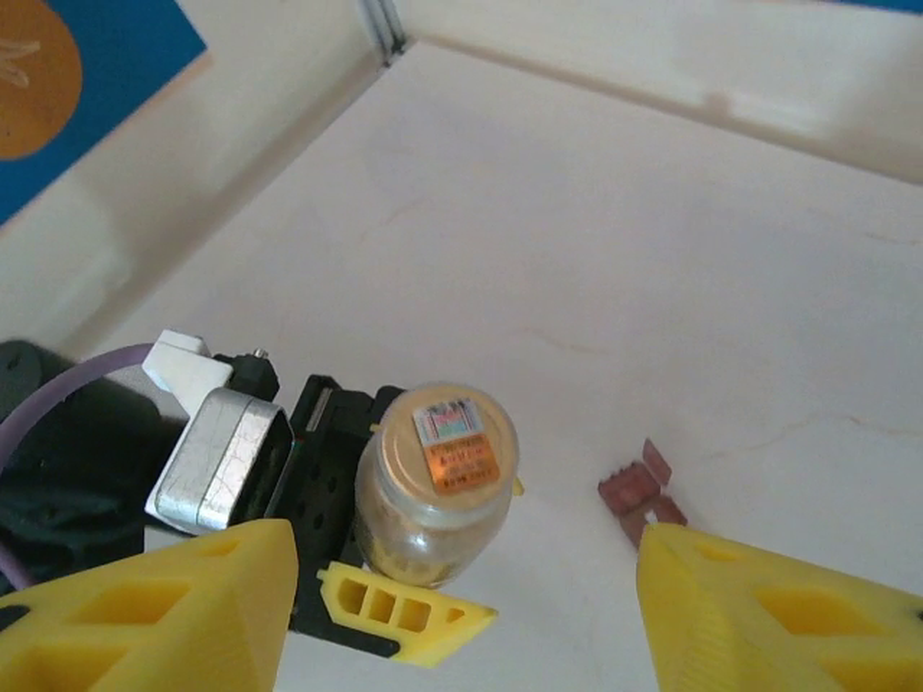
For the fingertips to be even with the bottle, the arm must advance 0.050 m.
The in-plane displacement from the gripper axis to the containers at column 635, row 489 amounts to 0.122 m to the right and 0.200 m down.
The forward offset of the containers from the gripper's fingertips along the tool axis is 0.246 m.
